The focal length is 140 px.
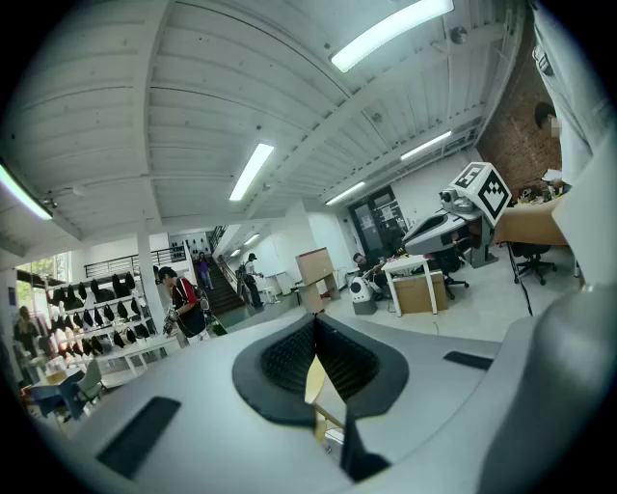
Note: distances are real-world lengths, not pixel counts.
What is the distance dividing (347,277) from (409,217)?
293.6 centimetres

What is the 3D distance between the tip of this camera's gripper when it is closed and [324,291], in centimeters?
384.6

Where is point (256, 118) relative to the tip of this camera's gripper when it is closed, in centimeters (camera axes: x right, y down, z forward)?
(-60.1, -148.1, 117.0)

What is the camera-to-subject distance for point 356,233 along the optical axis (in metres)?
5.530

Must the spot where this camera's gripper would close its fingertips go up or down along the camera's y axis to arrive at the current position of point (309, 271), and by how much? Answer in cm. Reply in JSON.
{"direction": "down", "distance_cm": 48.7}

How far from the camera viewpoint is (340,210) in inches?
205.33

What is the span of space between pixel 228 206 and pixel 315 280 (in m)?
2.530

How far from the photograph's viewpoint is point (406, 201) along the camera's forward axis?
428.0 cm

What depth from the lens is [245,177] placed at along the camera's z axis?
170.6 centimetres

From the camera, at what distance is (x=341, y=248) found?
181.77 inches

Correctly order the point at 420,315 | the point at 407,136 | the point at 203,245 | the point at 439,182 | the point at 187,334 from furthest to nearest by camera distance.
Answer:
the point at 203,245 > the point at 439,182 > the point at 407,136 > the point at 420,315 > the point at 187,334

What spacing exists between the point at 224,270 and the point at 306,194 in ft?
14.244

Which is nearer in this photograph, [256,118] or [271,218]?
[256,118]

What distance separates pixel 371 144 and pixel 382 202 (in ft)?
9.339

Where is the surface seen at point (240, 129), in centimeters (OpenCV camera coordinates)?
(-80.9, -135.0, 134.9)

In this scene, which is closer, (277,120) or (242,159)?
(277,120)

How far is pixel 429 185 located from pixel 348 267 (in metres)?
3.782

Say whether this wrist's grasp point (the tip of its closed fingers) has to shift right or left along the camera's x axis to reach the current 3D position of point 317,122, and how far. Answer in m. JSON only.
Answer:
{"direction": "right", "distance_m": 0.098}

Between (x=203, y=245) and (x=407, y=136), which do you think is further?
(x=203, y=245)

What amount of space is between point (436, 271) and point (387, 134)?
2.467 meters

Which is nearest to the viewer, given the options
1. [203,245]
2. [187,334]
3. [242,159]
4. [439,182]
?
[187,334]

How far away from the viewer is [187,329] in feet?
4.121

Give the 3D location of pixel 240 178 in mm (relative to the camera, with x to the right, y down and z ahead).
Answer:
(-894, -867, 1688)

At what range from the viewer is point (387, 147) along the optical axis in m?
2.544

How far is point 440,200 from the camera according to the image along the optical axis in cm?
357.5

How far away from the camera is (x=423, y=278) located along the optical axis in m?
1.540

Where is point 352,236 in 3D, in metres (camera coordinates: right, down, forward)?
(1.590, -0.298, 5.295)
